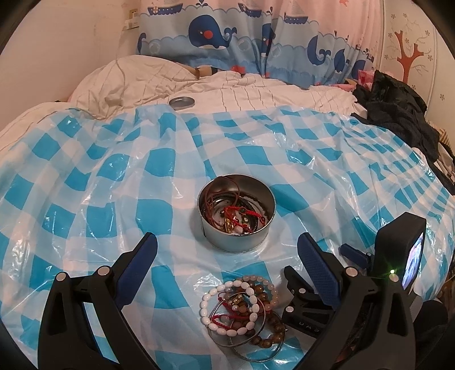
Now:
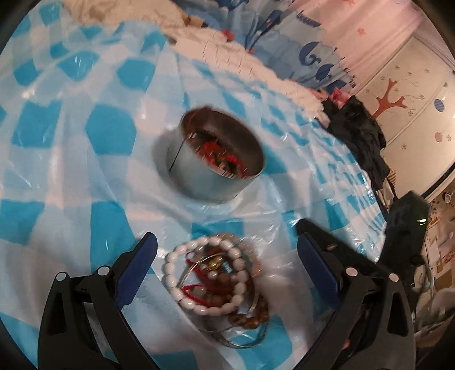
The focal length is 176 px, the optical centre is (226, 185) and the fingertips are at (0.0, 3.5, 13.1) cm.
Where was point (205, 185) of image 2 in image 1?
[230, 242]
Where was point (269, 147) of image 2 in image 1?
[290, 186]
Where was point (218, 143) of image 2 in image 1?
[238, 201]
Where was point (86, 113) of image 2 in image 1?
[133, 209]
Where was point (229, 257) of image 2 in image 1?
[247, 294]
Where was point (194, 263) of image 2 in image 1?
[222, 300]
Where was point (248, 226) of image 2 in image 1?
[271, 266]
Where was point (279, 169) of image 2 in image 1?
[300, 206]
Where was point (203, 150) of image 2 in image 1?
[225, 212]
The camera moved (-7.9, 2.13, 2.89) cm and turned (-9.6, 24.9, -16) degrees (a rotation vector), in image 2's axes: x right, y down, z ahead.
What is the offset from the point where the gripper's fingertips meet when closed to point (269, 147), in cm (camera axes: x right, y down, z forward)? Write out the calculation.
Same point in image 1: (290, 186)
Lens distortion: small
Corrected for the turn = (290, 186) rotated by (9.6, -24.9, 16) degrees = (213, 163)
Shift in x = 213 - 269 = -56 px
Pixels from centre = 213 - 226 = -13 px
Depth = (focal length * move right - pixels from centre * move ahead) / shift = (176 * (-7.9) - (-13) * 2.89) / (-56) = (-1390.4 - (-37.57)) / (-56) = -1352.83 / (-56) = 24.2 cm
Right of the camera ~ 6.2 cm
Down from the camera ~ -5.3 cm
Offset = (right, down, depth) - fingertips = (6.2, -5.3, 24.2) - (0.0, 3.5, 13.1) = (6.2, -8.8, 11.1) cm
Would the fingertips close on that exact spot? no
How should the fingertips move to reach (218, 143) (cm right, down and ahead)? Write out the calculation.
Same point in image 1: (238, 201)
Lens distortion: small
Corrected for the turn = (238, 201) rotated by (9.6, -24.9, 16) degrees = (158, 163)
Shift in x = 158 - 218 = -60 px
Pixels from centre = 158 - 226 = -68 px
Depth = (focal length * move right - pixels from centre * move ahead) / shift = (176 * (-7.9) - (-68) * 2.89) / (-60) = (-1390.4 - (-196.52)) / (-60) = -1193.88 / (-60) = 19.9 cm
Right of the camera = (x - centre x) * depth / focal length = (218 - 226) * 19.9 / 176 = -0.9 cm
Down from the camera = (y - centre y) * depth / focal length = (143 - 185) * 19.9 / 176 = -4.7 cm
Offset = (right, down, depth) - fingertips = (-0.9, -4.7, 19.9) - (0.0, 3.5, 13.1) = (-0.9, -8.2, 6.8) cm
Would the fingertips close on that exact spot? no
